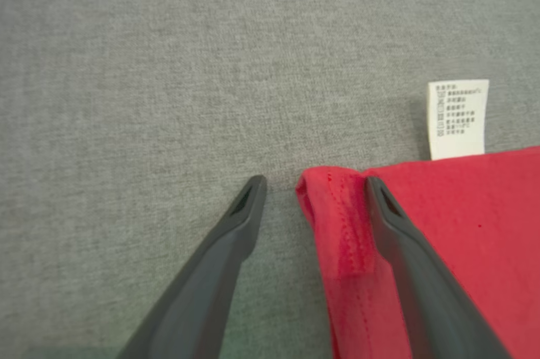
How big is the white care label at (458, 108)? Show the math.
Actual span ≈ 3.4 cm
Endpoints: (457, 80), (460, 155)
Apparent span = √((460 - 457)² + (155 - 80)²) = 75 px
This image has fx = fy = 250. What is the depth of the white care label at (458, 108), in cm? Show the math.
Distance = focal length · actual span / apparent span = 250 · 3.4 / 75 = 11.3 cm
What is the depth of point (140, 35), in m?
0.100
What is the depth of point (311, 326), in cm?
8.9
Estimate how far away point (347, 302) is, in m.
0.089
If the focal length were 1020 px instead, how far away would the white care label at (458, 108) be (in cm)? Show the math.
Distance = focal length · actual span / apparent span = 1020 · 3.4 / 75 = 46.2 cm
